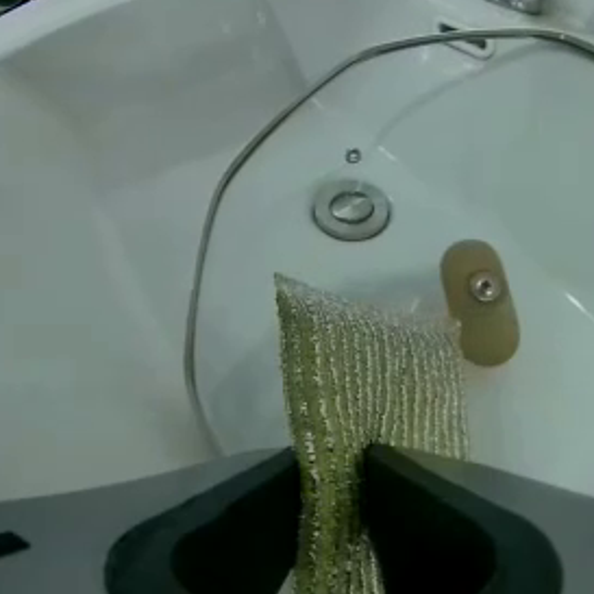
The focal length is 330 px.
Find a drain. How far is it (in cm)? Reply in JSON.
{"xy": [347, 209], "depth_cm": 26.2}
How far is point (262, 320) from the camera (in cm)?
20.8
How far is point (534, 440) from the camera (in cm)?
15.6
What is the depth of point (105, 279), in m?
0.211
